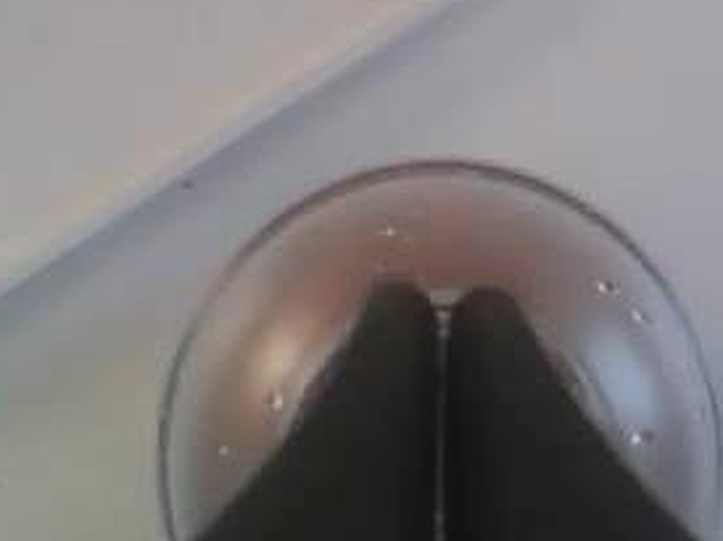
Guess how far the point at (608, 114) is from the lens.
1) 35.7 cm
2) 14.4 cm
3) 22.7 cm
1
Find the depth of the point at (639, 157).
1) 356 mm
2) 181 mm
1
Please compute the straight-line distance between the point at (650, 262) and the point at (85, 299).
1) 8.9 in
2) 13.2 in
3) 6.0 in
3
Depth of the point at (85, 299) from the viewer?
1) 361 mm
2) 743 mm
1
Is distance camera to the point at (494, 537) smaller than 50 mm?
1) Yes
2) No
2
